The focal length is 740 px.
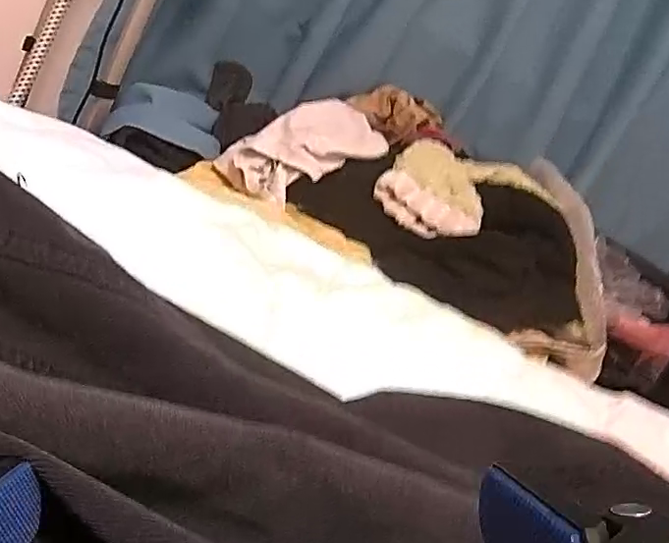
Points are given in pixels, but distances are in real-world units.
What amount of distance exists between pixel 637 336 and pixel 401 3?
83.7 centimetres

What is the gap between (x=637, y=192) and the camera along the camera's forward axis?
67.28 inches

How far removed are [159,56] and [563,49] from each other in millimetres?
866

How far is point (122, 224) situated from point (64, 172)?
0.186 feet

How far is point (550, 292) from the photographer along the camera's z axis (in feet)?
4.006

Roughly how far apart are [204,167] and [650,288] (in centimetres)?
104.9

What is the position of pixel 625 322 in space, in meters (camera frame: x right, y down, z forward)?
(0.608, 0.102, 1.463)

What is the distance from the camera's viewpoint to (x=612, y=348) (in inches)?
55.66

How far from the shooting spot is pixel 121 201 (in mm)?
435

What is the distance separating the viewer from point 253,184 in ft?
3.682

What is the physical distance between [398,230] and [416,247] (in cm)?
4.7

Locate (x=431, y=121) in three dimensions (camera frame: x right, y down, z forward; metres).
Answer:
(0.199, -0.302, 1.472)

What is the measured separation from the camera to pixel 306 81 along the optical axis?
148.8 cm

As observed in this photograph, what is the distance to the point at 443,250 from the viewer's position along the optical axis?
107.8cm

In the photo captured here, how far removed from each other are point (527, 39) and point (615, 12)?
22.8cm

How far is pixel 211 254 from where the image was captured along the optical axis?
44.3 cm

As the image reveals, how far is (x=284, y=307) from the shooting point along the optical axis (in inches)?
17.22

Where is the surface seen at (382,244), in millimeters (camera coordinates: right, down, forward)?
(74, -41, 1137)
